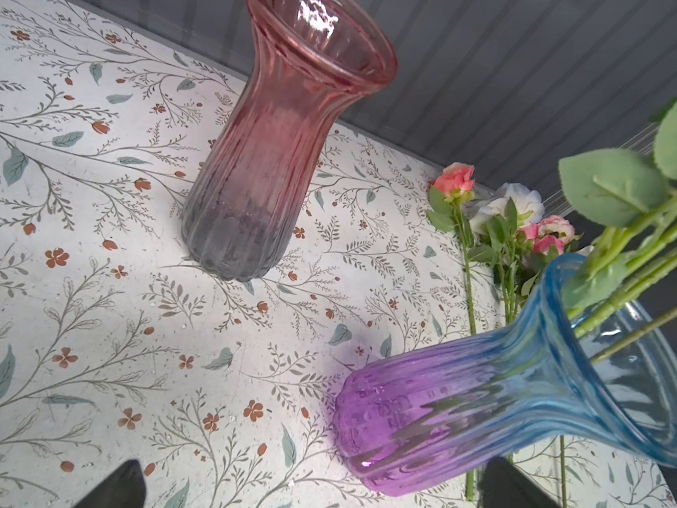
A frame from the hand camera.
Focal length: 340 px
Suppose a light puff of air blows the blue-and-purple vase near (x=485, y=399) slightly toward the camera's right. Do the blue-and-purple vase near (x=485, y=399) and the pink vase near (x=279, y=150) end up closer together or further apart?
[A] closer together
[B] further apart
[B]
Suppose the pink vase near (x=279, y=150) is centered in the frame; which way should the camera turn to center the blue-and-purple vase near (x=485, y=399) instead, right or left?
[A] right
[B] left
[A]
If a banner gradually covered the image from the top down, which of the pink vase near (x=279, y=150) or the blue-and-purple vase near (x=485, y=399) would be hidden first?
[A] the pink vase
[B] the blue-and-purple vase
[A]
